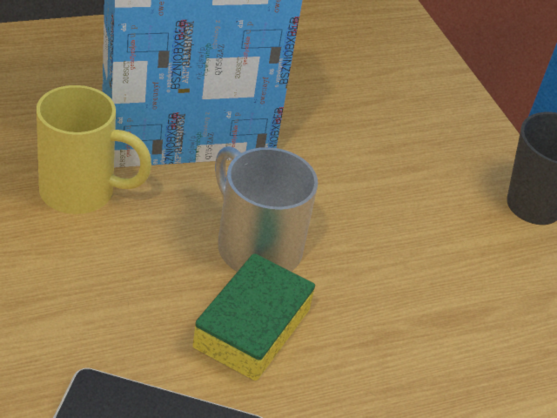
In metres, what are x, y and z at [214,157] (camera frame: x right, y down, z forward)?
(-0.063, -0.051, 1.017)

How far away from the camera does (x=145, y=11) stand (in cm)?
88.0

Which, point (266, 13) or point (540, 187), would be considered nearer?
point (266, 13)

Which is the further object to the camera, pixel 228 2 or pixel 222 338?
pixel 228 2

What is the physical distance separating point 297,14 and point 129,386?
1.168ft

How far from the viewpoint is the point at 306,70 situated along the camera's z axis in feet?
3.779

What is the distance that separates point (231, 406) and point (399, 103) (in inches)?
17.65

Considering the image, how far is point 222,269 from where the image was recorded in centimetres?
92.0

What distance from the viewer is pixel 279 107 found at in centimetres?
99.3

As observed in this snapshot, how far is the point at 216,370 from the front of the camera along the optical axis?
0.839 metres

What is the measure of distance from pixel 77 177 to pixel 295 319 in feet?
0.756

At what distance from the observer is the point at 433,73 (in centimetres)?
118.0

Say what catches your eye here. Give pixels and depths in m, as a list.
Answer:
- mug [258, 221]: 0.870 m

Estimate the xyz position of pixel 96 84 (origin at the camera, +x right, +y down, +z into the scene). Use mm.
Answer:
(-190, -130, 1084)

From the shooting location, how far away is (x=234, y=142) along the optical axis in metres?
1.010

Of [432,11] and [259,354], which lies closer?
[259,354]

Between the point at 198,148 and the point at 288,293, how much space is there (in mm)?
209

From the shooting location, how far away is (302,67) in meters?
1.154
